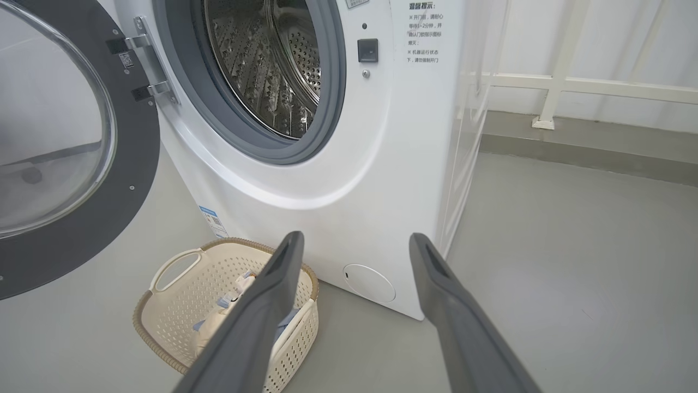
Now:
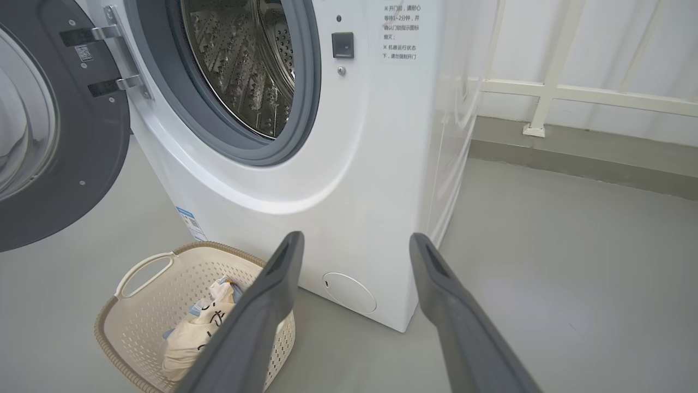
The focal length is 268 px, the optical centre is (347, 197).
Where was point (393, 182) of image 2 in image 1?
[415, 176]
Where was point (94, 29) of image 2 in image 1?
[126, 39]
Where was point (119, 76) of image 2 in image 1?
[148, 83]
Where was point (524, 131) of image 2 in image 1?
[534, 124]
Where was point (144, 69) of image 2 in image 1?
[172, 75]
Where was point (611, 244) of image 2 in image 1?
[622, 234]
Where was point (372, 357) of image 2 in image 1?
[392, 344]
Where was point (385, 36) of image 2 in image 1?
[409, 42]
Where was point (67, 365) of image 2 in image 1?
[102, 358]
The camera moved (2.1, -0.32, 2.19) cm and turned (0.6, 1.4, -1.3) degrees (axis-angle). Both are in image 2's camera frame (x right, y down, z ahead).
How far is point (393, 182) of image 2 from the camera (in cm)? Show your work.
Match in image 1: (415, 176)
Lens distortion: small
With the camera's turn undone = (415, 176) rotated by (-0.6, -1.4, 1.3) degrees = (408, 180)
Disparity in x = 408 − 393 = 15 px
Pixels from centre = 408 − 347 = 61 px
Depth = (focal length × move right − pixels from centre × move ahead) / disparity = (268 × 2.1 − 61 × 2.19) / 15 = (562.8 − 133.59) / 15 = 429.21 / 15 = 28.6 cm
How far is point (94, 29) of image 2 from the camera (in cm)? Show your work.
Match in image 1: (126, 39)
Lens distortion: too large to triangulate
Estimated depth ≈ 35.6 cm
